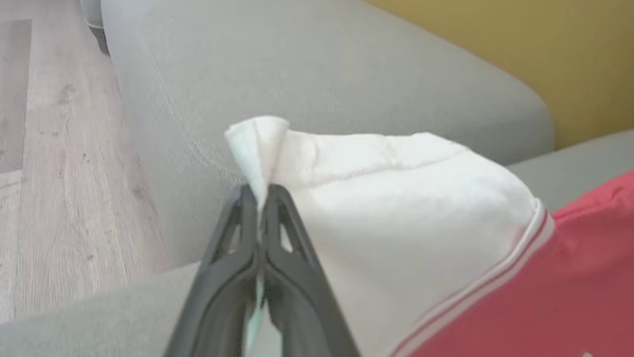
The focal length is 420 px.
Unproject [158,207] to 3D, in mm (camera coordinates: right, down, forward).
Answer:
(-224, 41, 578)

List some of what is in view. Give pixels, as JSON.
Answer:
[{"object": "white sleeve", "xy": [397, 207]}]

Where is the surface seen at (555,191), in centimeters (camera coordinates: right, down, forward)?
(21.5, 1.2, 41.4)

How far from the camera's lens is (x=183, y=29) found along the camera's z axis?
2.346 feet

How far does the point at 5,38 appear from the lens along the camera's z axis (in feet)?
4.91

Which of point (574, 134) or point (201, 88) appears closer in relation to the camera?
point (201, 88)

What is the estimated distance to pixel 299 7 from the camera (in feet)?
2.71

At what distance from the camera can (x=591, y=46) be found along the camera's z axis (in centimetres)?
64.9

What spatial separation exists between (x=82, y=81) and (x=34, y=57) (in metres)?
0.31

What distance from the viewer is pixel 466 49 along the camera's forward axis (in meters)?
0.83

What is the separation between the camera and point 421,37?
78.5 cm

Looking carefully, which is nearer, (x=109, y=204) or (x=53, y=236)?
(x=53, y=236)

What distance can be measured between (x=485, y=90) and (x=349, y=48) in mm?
205

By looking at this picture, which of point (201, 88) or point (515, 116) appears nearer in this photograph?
point (201, 88)

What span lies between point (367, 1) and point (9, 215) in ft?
3.10

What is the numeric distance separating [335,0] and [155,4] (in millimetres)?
382

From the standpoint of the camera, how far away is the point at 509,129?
60.8 centimetres

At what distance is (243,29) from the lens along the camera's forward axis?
0.71m
